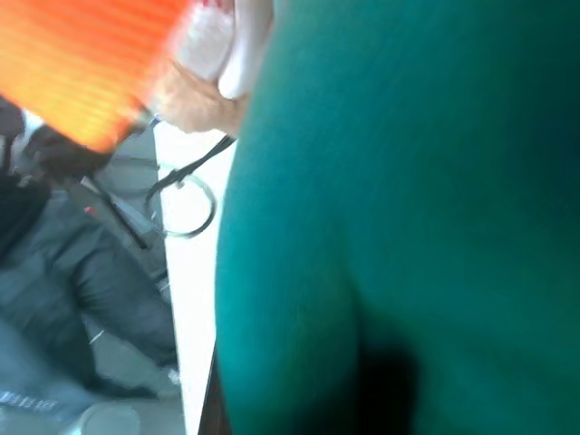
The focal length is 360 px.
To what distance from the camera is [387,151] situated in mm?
64

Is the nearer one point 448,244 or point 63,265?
point 448,244

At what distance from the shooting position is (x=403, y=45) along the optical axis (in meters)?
0.072

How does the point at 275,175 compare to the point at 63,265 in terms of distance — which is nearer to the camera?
the point at 275,175

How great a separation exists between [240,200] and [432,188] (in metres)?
0.034

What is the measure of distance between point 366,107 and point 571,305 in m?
0.055

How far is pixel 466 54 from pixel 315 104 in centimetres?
3.2

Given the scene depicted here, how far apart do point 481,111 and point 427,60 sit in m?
0.015

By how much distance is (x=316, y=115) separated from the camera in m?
0.068

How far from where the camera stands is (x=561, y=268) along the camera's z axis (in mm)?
65

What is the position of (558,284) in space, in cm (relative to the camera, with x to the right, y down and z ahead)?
(5.0, 1.2, 6.4)

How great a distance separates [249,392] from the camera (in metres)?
0.062

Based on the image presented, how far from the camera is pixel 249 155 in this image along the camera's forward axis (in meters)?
0.069

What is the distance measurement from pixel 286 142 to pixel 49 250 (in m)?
0.808

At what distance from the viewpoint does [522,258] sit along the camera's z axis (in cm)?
5.9

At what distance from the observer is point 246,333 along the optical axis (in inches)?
2.47

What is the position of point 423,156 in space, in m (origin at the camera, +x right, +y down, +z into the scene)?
(0.027, -0.012, 0.070)

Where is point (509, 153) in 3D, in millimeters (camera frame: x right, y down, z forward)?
(45, -13, 71)

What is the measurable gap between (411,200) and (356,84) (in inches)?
1.11

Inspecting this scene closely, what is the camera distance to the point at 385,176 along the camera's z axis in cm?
6.1
